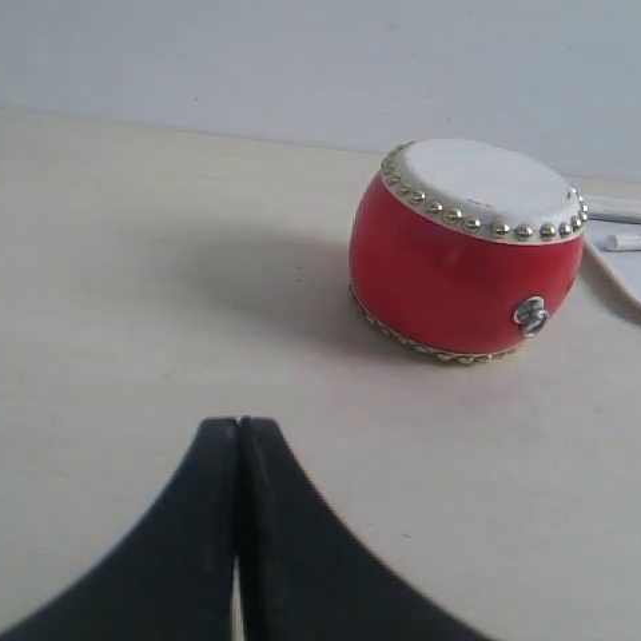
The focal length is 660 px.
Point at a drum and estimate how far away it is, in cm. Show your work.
Location: (468, 241)
Edges: (358, 208), (567, 292)
Apparent span = sqrt((567 - 358)**2 + (292 - 208)**2) = 225 px
True span ~ 13.0 cm
Distance from the camera = focal length * true span / apparent span = 660 * 13.0 / 225 = 38.1 cm
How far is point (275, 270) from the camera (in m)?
0.475
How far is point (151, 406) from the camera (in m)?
0.355
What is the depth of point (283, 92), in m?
0.625
